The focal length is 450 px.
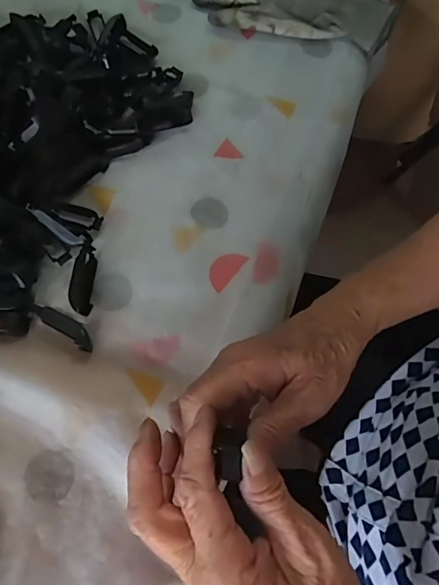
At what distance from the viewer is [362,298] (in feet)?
0.98

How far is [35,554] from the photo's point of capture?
0.28 metres

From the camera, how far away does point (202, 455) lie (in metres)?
0.22

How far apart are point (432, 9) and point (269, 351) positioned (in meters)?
0.79

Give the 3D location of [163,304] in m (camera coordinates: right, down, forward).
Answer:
(-0.045, 0.009, 0.350)

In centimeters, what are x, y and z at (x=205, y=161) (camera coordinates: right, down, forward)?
(-1.3, -11.9, 39.9)

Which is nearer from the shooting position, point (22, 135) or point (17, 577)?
point (17, 577)

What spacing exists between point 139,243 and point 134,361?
0.10m

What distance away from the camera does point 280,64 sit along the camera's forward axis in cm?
44.6

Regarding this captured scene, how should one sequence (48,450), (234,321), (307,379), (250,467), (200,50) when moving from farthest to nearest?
(200,50)
(234,321)
(48,450)
(307,379)
(250,467)

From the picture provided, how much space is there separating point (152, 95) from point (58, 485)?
33.7cm

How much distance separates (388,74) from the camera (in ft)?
2.94

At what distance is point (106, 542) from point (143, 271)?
18.9 centimetres

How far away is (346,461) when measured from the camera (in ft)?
1.35

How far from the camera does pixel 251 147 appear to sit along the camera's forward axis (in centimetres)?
41.1

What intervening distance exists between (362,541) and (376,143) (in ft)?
3.25

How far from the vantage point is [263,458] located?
22.3cm

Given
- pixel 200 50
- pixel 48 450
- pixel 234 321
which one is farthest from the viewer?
pixel 200 50

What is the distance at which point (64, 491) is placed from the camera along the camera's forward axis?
0.985ft

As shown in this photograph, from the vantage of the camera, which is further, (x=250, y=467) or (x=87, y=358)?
(x=87, y=358)

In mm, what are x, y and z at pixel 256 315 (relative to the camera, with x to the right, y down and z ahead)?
(28, 17, 349)

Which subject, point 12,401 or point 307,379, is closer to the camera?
point 307,379

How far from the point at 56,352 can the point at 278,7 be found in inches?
16.00
